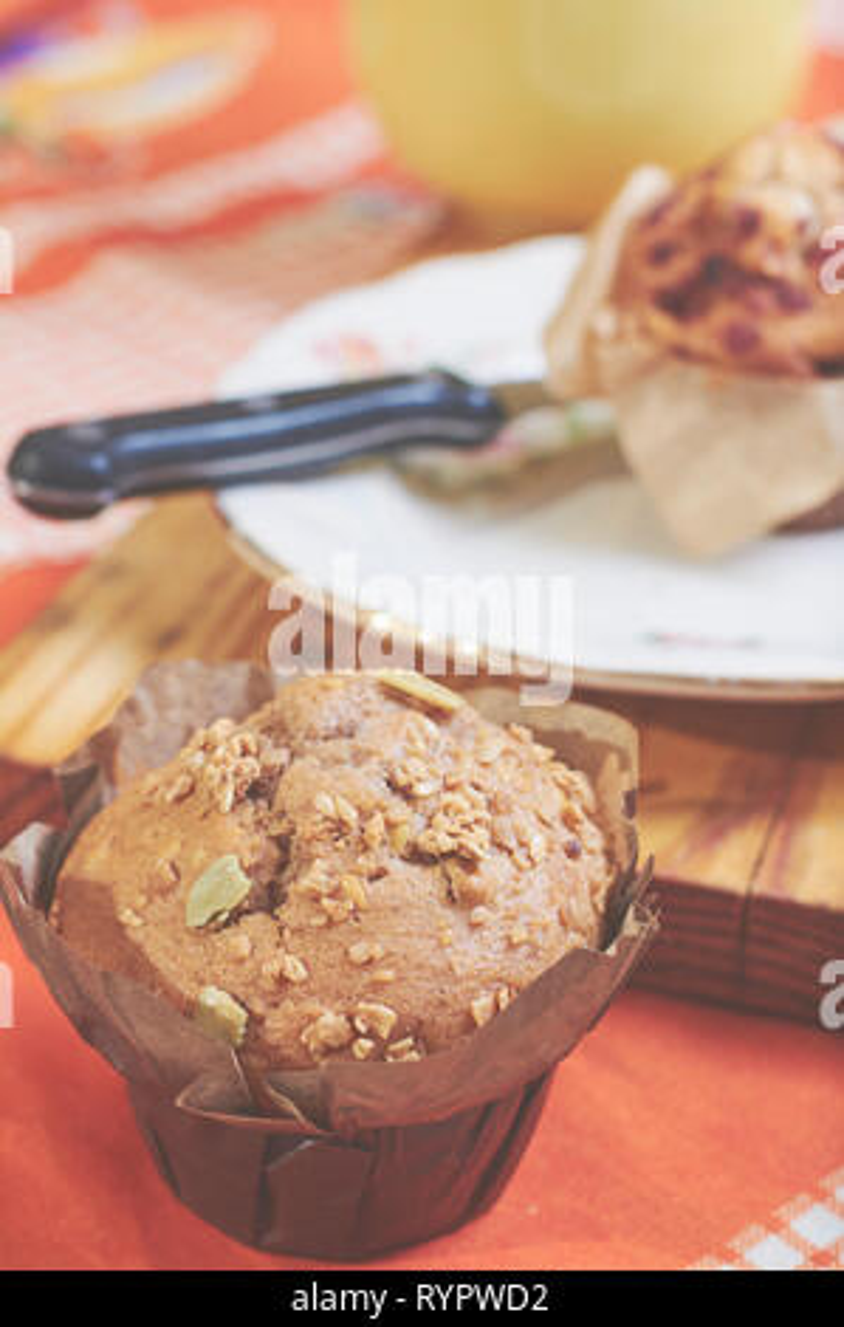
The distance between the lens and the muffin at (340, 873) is 334 millimeters.
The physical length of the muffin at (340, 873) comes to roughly 74 millimeters.
